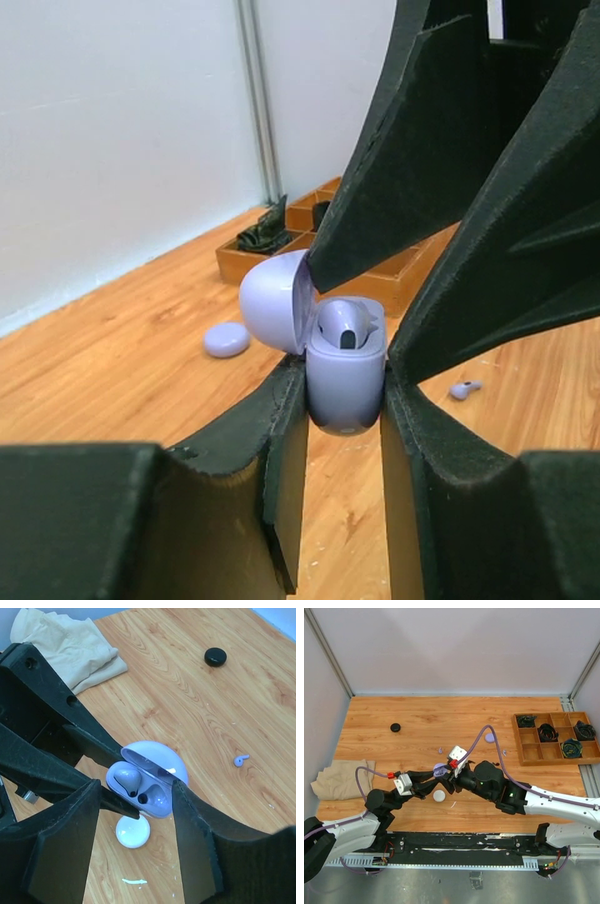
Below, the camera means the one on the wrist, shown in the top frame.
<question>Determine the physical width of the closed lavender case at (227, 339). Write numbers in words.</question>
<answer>five centimetres</answer>
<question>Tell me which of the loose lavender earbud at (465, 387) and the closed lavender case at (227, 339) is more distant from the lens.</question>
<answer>the closed lavender case</answer>
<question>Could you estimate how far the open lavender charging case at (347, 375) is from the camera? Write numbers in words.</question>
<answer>eleven centimetres</answer>
